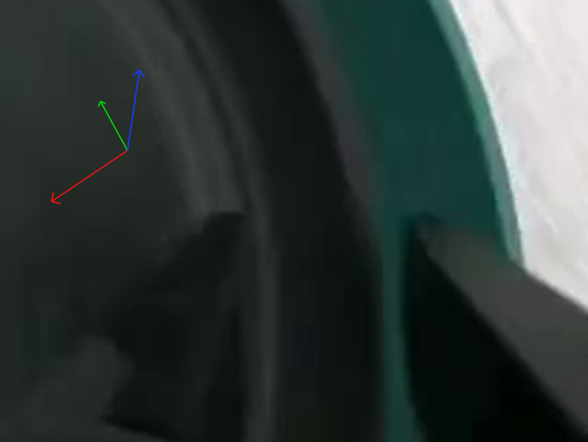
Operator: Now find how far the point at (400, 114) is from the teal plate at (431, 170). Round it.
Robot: 0.01 m
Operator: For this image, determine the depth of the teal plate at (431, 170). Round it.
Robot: 0.14 m
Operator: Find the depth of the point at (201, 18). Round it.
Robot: 0.15 m
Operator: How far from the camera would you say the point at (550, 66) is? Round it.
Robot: 0.19 m
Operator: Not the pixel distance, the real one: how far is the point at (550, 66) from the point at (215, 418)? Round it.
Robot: 0.14 m
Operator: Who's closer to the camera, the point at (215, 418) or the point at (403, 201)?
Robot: the point at (215, 418)
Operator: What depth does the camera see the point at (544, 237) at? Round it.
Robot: 0.19 m
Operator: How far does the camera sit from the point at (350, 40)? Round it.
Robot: 0.14 m
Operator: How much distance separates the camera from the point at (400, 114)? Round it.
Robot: 0.14 m
